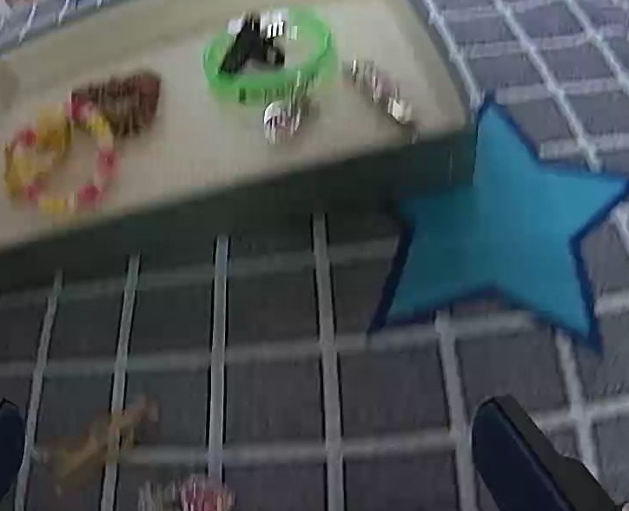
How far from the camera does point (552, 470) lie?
0.266ft

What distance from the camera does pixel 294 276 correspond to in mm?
216

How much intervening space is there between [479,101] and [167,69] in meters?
0.189

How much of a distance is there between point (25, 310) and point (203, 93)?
154 millimetres

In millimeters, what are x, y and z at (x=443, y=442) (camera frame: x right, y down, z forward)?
(44, 62, 168)

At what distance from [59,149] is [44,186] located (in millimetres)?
25

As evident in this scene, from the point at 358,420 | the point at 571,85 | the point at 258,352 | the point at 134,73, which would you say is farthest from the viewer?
the point at 134,73

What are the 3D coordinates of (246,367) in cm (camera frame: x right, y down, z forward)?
(-2.5, 4.2, 19.8)

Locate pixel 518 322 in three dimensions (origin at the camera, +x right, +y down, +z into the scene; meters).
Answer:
(0.075, 0.024, 0.186)

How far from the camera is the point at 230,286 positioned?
21.9 centimetres

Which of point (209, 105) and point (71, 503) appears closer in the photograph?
point (71, 503)

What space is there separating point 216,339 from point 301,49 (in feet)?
0.584

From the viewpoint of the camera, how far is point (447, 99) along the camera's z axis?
0.749 ft

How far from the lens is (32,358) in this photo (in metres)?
0.217

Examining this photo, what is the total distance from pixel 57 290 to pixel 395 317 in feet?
0.520

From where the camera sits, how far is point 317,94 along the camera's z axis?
0.268 m

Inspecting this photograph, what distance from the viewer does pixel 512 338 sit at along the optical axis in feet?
0.601

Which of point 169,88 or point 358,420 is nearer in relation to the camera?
point 358,420

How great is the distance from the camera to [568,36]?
0.866 feet

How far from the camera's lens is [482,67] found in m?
0.263

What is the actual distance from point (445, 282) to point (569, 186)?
0.074 m

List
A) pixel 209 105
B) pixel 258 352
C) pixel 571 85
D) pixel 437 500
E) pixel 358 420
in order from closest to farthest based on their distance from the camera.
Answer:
pixel 437 500 < pixel 358 420 < pixel 258 352 < pixel 571 85 < pixel 209 105

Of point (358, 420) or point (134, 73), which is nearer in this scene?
point (358, 420)
